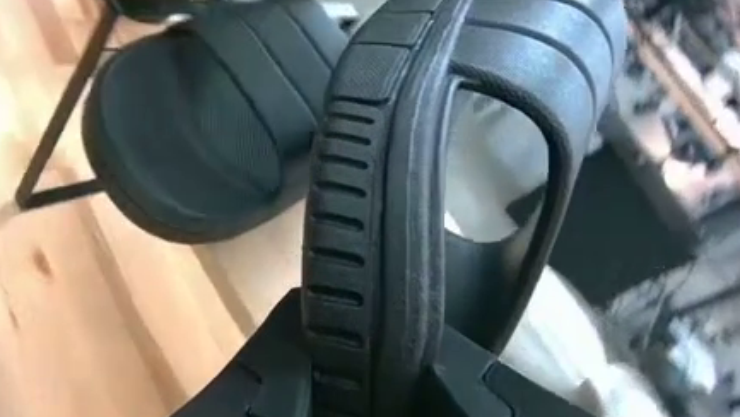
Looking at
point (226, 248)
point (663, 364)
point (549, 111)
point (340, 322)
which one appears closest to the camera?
point (340, 322)

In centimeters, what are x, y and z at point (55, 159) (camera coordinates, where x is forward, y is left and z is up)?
(38.0, 22.8, 3.6)

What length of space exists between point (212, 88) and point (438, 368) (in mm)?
201

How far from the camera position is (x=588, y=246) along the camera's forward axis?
2601mm

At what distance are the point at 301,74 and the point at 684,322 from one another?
3.21 metres

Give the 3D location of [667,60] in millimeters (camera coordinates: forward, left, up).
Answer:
(2659, -1321, 662)

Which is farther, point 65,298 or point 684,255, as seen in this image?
point 684,255

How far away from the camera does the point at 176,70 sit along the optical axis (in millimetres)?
242

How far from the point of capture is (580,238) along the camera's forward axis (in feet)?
8.58

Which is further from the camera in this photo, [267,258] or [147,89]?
[267,258]

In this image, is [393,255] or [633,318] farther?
[633,318]

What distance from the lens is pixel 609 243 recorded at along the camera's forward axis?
255.3 cm

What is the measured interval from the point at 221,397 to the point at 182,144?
0.18 m

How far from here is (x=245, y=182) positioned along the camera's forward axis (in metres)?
0.24

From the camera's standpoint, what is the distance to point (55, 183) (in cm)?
37.1

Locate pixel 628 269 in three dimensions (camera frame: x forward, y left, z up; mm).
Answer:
(2539, -1105, -264)

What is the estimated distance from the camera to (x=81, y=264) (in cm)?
35.5

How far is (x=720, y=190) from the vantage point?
111.12 inches

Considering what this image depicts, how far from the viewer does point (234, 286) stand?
25.1cm

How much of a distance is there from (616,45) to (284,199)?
0.516 ft

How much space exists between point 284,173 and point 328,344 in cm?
17.3

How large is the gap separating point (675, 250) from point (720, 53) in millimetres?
1012

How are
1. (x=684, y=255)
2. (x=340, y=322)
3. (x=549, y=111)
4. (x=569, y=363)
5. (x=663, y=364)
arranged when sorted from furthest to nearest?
1. (x=663, y=364)
2. (x=684, y=255)
3. (x=569, y=363)
4. (x=549, y=111)
5. (x=340, y=322)
